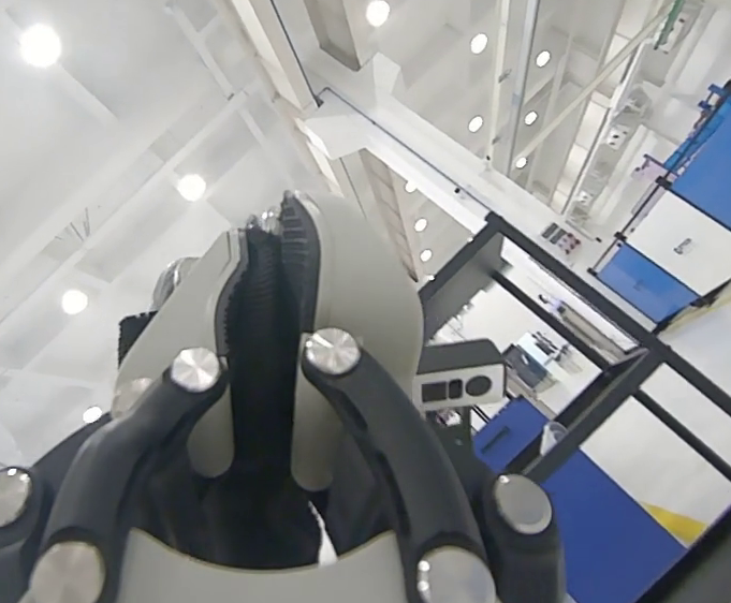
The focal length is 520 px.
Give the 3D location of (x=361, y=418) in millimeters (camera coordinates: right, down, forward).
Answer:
(-2, 18, 82)

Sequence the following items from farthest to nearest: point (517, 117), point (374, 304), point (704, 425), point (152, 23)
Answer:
point (517, 117) > point (152, 23) > point (704, 425) > point (374, 304)

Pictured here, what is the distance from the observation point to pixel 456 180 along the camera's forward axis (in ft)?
15.426

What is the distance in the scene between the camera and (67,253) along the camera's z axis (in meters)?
4.465

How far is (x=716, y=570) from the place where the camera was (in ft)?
3.326

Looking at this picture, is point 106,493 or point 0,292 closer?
point 106,493

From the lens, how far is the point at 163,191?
485.9cm

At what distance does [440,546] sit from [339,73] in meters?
5.283

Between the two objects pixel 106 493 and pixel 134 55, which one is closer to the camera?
pixel 106 493

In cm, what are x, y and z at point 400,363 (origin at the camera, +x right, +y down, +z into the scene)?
(0.6, 1.2, 10.5)

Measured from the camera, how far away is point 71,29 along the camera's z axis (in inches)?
128.57

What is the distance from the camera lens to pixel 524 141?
6680 millimetres

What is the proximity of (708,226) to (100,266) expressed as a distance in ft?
17.781

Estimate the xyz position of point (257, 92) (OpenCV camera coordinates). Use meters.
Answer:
(-1.112, -2.076, 4.840)

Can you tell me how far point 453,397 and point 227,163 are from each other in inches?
210.19

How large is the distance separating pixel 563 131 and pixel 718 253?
277.0cm

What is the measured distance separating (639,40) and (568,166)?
5.212 ft

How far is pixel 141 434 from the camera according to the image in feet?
0.241

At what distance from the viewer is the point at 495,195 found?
4658 mm

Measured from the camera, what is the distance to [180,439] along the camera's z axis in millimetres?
79

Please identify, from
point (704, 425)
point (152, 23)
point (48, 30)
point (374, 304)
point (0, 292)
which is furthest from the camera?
point (0, 292)

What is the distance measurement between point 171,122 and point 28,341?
2.736 m

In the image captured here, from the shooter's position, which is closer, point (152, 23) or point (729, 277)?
point (152, 23)
